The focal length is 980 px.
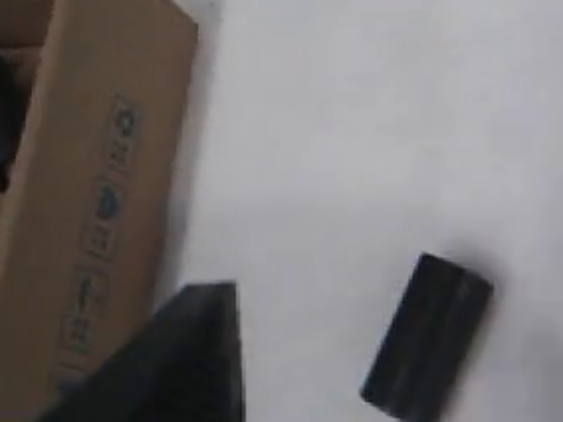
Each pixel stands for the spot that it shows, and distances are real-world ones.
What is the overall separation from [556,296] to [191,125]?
114 mm

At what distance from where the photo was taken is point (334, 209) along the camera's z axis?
0.249 metres

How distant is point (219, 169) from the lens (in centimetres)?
26.9

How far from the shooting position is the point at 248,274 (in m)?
0.255

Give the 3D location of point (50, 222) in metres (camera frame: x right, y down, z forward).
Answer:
(-0.052, 0.002, 0.234)

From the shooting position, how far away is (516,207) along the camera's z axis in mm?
227

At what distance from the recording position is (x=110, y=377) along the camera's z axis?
0.097 m

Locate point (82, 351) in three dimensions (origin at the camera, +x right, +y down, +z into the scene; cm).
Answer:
(-4.6, 3.2, 24.5)

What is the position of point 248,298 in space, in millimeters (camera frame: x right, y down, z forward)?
(-8, 22, 253)

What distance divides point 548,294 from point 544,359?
1.4 cm

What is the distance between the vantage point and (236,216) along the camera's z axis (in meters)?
0.262

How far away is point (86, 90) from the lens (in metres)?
0.244

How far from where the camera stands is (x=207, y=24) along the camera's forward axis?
0.287 metres

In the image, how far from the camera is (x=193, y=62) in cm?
28.4

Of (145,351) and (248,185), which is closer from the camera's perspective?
(145,351)

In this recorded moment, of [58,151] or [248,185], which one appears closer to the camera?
[58,151]

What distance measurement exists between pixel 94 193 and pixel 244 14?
0.234 feet

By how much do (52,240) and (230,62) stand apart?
7.5cm

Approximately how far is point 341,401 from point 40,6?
5.50 inches

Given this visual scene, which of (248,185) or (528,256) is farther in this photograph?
(248,185)

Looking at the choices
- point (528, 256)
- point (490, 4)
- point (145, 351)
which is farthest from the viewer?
point (490, 4)

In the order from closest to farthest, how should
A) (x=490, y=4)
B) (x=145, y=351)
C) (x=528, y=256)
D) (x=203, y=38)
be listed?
(x=145, y=351) → (x=528, y=256) → (x=490, y=4) → (x=203, y=38)
